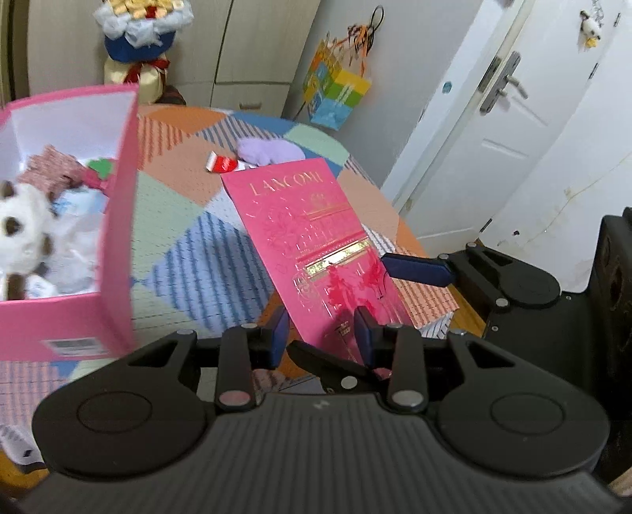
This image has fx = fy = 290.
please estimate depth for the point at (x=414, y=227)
1096mm
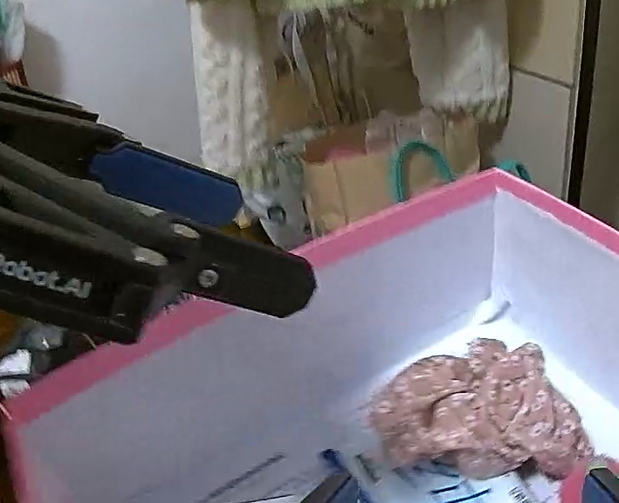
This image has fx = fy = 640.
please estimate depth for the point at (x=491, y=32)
1126mm
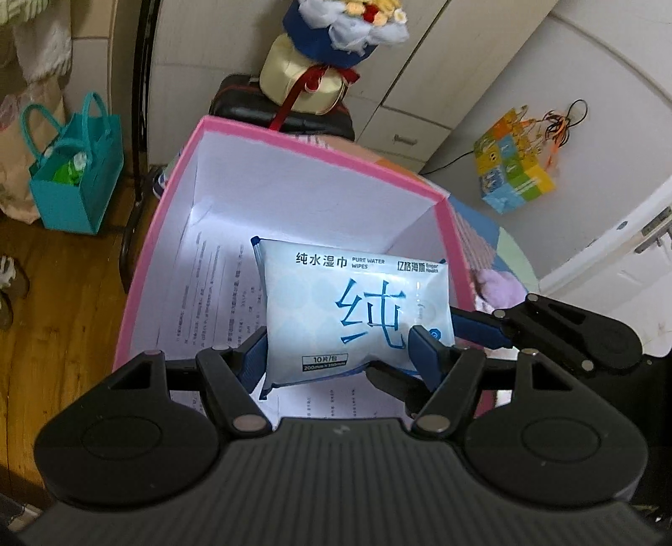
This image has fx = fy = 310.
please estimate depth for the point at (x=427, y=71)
834mm
